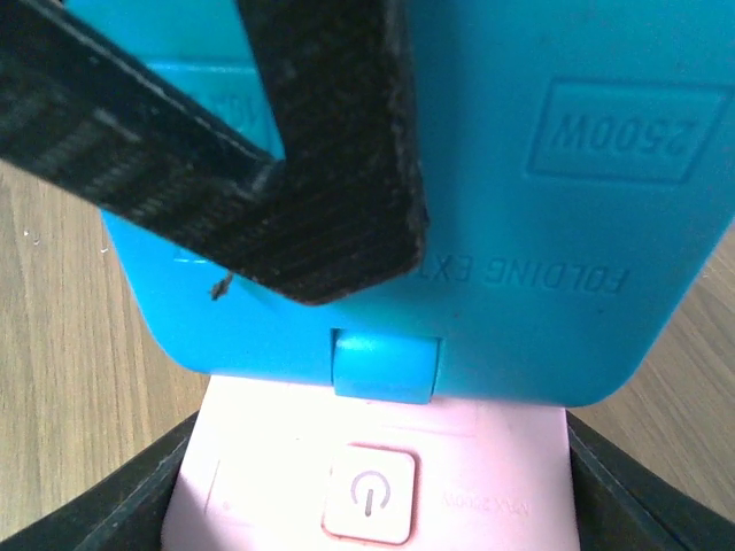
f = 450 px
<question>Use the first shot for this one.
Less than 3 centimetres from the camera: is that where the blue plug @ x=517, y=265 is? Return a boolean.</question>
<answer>False</answer>
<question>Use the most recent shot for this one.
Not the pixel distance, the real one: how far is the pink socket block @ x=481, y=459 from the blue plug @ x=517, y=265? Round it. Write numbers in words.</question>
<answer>Three centimetres</answer>
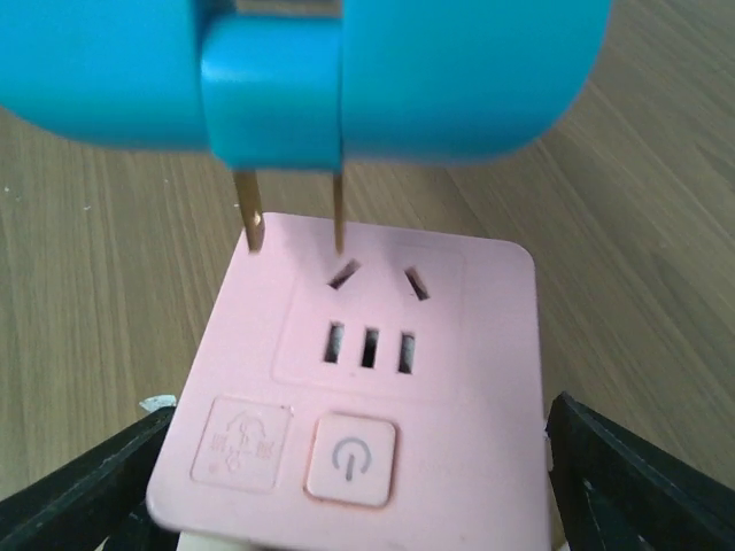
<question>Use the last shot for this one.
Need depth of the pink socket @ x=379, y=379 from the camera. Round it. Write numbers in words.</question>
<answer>Seven centimetres</answer>
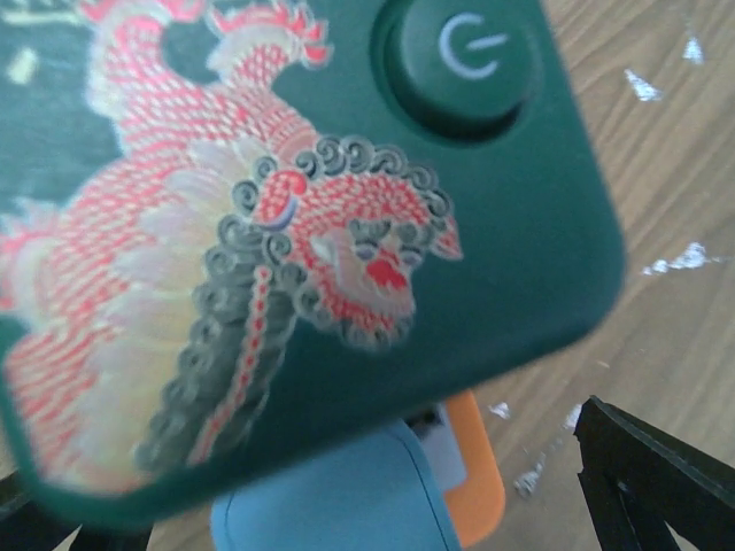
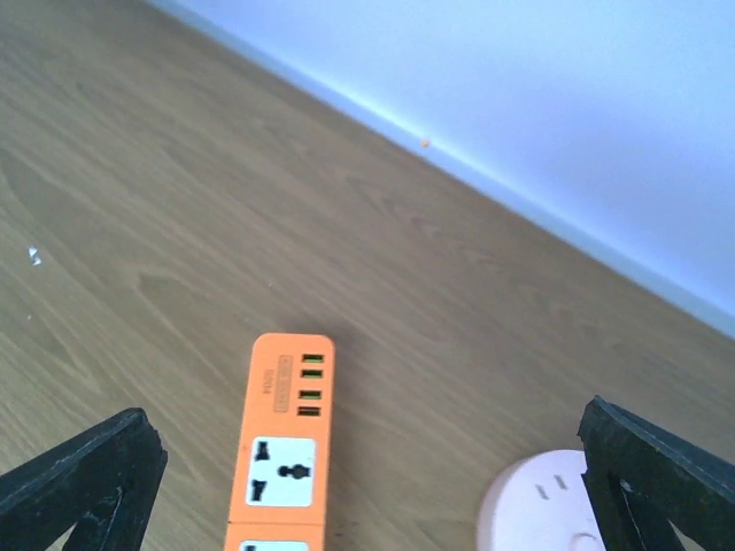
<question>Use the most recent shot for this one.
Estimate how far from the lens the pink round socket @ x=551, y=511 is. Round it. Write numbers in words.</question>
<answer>Twenty-four centimetres</answer>
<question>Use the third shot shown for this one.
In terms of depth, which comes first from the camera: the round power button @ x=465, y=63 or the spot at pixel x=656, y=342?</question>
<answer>The round power button @ x=465, y=63</answer>
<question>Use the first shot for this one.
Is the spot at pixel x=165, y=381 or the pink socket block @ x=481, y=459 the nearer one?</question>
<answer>The pink socket block @ x=481, y=459</answer>
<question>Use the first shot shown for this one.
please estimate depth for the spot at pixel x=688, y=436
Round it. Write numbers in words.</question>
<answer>Fifteen centimetres</answer>
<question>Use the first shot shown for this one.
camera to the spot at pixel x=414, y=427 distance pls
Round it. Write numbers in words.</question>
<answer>Seven centimetres</answer>
